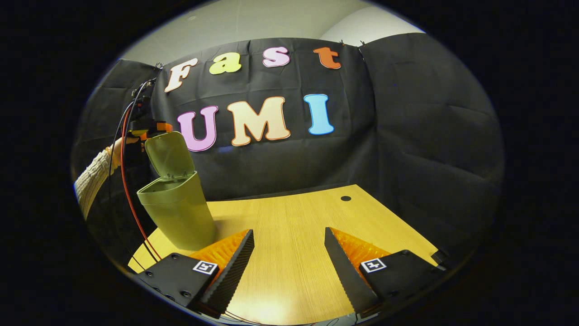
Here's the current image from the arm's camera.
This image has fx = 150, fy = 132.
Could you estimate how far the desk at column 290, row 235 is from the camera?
Around 0.505 m

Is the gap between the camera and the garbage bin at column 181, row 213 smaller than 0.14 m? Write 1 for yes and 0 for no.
0

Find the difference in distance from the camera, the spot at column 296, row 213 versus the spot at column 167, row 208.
Around 0.330 m

